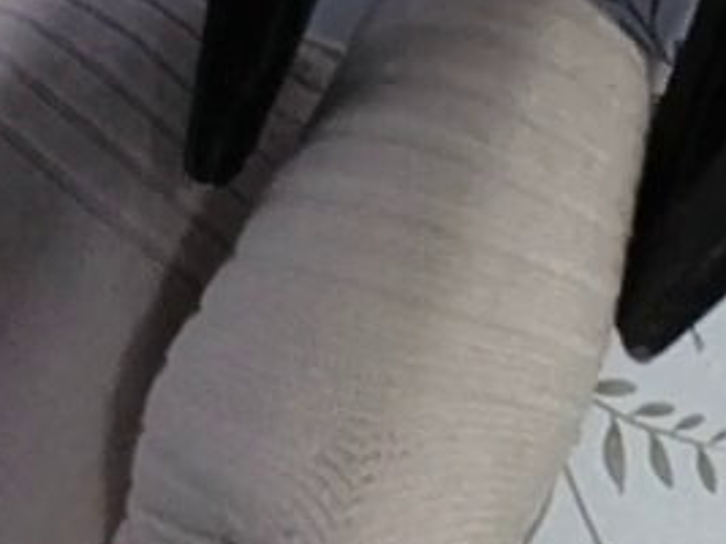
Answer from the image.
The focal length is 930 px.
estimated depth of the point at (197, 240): 4 in
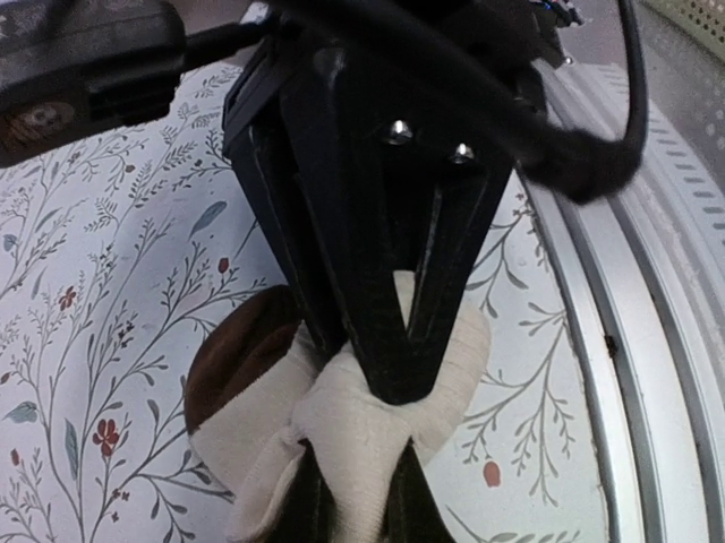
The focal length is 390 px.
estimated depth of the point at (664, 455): 4 in
